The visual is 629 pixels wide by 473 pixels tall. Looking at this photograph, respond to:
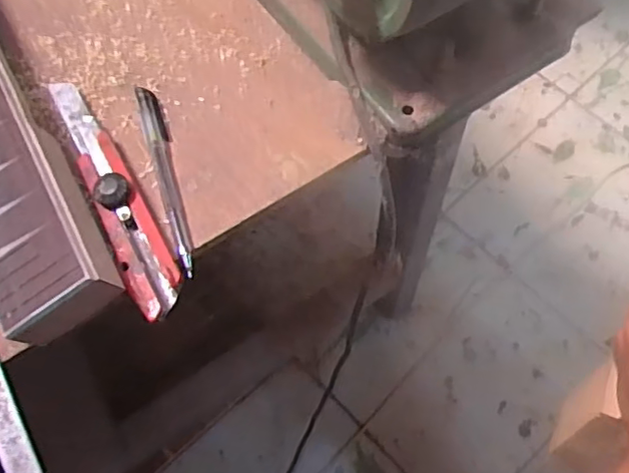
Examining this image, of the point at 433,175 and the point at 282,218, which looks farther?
the point at 282,218

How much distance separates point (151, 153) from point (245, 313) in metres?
0.86

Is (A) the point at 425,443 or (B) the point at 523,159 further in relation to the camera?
(B) the point at 523,159

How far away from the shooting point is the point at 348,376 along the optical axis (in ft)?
3.34

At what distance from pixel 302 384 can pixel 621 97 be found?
89.8cm

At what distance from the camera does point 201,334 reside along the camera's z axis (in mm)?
1151

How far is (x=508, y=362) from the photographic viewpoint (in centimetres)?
103.3

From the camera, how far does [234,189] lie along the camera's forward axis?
15.10 inches

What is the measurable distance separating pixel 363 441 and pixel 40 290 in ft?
2.52

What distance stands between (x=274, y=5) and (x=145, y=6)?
0.331 feet

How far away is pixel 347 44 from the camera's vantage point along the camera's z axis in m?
0.39

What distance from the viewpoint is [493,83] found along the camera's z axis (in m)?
0.39

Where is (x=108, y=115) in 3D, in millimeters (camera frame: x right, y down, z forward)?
(-143, -84, 411)

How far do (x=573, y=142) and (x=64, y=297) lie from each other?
1138mm

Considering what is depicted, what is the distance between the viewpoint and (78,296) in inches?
12.55

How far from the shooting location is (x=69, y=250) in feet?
1.02

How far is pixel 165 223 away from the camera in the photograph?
370mm

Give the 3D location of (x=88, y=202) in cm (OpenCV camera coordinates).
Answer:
(-13.9, -2.1, 36.5)

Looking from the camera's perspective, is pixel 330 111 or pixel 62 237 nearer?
pixel 62 237

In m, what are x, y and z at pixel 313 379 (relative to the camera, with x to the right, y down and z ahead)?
(-0.001, 0.254, 1.055)

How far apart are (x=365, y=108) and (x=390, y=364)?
0.72 meters

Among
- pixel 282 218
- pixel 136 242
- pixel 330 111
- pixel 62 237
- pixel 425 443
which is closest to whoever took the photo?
pixel 62 237

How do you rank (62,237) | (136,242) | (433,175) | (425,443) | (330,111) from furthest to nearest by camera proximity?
(425,443)
(433,175)
(330,111)
(136,242)
(62,237)
